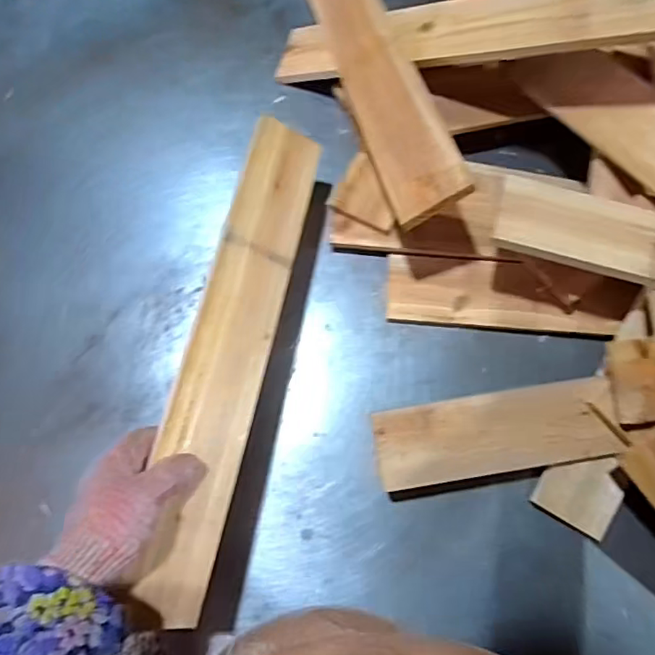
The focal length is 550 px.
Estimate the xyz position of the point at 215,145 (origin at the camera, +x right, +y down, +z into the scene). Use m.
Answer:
(-0.150, -0.243, 0.723)

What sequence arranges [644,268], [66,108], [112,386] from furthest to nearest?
[66,108] > [112,386] > [644,268]

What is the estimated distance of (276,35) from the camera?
73.4cm

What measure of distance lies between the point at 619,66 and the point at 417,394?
43.1 cm

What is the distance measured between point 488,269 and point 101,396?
18.79 inches

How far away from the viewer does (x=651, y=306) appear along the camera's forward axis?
0.553 meters

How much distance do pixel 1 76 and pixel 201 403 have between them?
0.543m

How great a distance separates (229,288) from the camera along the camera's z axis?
20.95 inches

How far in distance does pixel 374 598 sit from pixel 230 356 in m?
0.304

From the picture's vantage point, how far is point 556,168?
0.704 meters

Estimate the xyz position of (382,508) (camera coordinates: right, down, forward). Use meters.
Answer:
(0.060, 0.197, 0.613)

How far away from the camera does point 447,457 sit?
558 millimetres

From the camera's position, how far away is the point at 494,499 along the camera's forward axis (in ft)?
1.954

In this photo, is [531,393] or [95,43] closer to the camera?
[531,393]

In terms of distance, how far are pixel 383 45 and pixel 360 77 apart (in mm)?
51

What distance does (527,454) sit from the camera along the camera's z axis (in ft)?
1.887

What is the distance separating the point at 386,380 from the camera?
63.2cm

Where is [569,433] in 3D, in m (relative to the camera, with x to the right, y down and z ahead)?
(0.252, 0.110, 0.574)

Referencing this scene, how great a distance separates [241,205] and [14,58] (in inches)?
17.22

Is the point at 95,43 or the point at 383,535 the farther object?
the point at 95,43

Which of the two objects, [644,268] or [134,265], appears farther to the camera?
[134,265]

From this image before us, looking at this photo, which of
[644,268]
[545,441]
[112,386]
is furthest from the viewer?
[112,386]

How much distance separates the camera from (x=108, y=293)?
0.658m
